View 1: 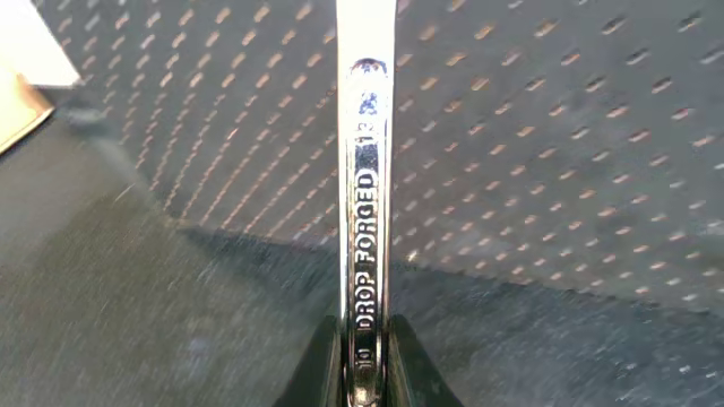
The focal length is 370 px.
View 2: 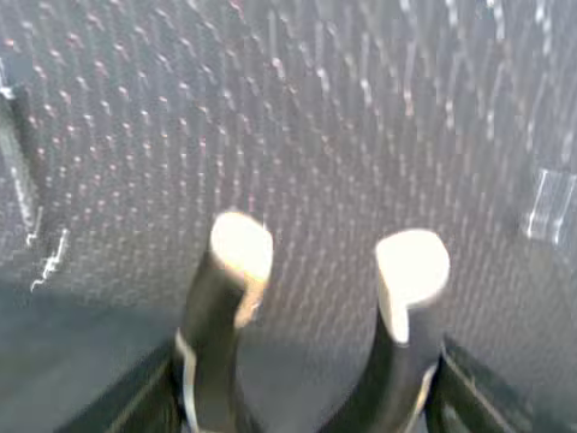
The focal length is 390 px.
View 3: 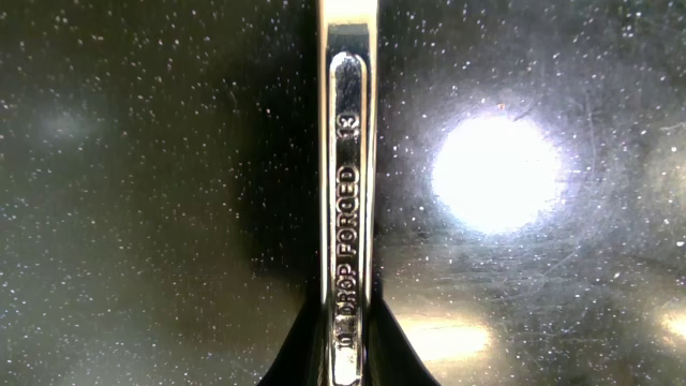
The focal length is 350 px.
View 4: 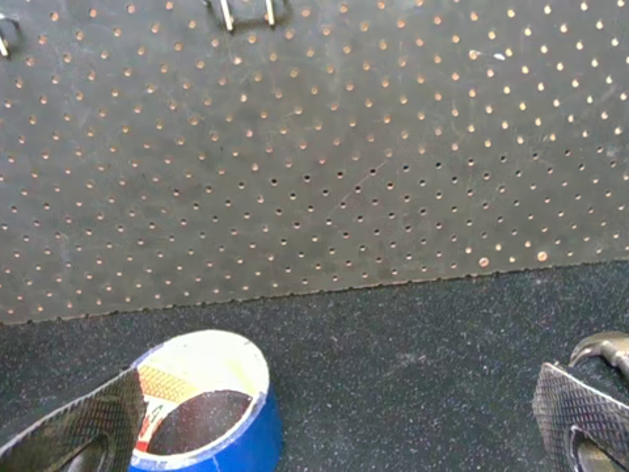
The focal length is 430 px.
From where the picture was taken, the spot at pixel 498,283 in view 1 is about 277 mm away.
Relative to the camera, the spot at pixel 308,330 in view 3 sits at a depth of 80 mm.
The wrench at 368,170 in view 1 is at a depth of 82 mm.
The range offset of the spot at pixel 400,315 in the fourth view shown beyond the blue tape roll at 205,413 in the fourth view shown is 56 mm.
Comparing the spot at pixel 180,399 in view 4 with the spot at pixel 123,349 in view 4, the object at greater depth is the spot at pixel 123,349 in view 4.
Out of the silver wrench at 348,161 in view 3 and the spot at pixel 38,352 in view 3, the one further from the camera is the spot at pixel 38,352 in view 3.
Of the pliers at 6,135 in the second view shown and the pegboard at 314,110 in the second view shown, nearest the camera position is the pegboard.
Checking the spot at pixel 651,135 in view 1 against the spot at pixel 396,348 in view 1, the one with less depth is the spot at pixel 396,348 in view 1.
